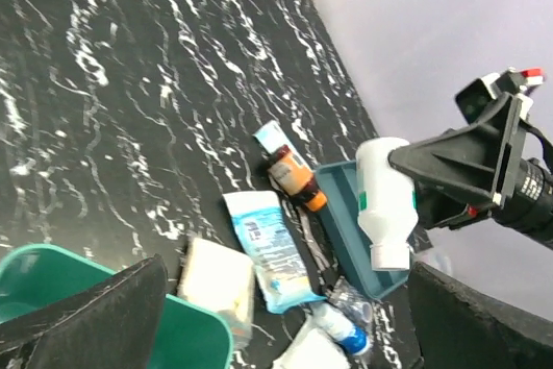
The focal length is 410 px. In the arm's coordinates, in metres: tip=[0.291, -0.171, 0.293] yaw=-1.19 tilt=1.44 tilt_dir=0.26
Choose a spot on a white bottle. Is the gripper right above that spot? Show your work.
White bottle: at (387, 204)
Going straight down, the gripper lands at: (61, 367)
Error right in the image ≈ 0.133 m
Error up in the image ≈ 0.101 m
Image right, in the arm's axes = (cos(yaw), sin(yaw)) = (cos(-1.19), sin(-1.19)) = (0.372, -0.928)
Image up, in the arm's axes = (-sin(yaw), cos(yaw)) = (0.928, 0.372)
Move = error right × image right + error up × image up = 0.133 × (0.372, -0.928) + 0.101 × (0.928, 0.372) = (0.143, -0.086) m
Target = tip + move = (0.291, -0.171) + (0.143, -0.086) = (0.434, -0.257) m
Distance to move = √(0.143² + (-0.086)²) = 0.167 m
Lined up (within 0.02 m)? 0.167 ≥ 0.02, so no
